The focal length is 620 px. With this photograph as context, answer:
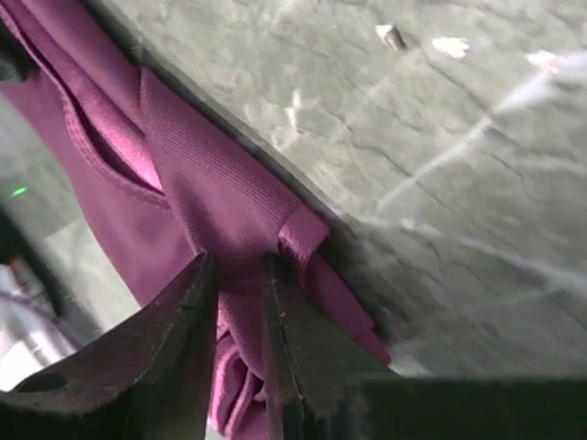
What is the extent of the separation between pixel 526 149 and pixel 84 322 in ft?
1.42

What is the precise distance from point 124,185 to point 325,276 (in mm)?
69

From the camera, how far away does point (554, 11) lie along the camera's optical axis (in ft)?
0.24

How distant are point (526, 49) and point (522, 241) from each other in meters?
0.03

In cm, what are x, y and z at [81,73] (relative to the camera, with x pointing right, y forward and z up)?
(-5.8, 16.7, 4.0)

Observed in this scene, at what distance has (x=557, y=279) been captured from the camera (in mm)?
95

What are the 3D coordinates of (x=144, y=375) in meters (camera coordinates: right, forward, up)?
(-0.019, 0.078, -0.020)

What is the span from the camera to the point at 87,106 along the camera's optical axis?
169 millimetres

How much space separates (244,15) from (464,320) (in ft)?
0.23

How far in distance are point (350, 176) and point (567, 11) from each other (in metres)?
0.05

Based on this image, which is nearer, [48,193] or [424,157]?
[424,157]

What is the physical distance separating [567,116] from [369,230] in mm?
51

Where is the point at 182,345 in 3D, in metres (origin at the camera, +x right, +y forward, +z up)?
(-0.016, 0.091, -0.018)

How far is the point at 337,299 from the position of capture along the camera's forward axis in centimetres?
13.8

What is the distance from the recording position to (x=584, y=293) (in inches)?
3.63

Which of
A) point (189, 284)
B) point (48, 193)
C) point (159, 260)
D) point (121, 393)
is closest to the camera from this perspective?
point (121, 393)

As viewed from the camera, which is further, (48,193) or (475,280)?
(48,193)

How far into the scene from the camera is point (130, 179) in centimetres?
17.1

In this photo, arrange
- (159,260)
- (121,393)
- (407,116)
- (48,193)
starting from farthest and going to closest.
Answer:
(48,193), (159,260), (407,116), (121,393)

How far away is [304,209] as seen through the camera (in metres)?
0.13

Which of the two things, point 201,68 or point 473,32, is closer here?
point 473,32

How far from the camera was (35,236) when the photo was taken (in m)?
0.44

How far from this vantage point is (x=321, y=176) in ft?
0.41
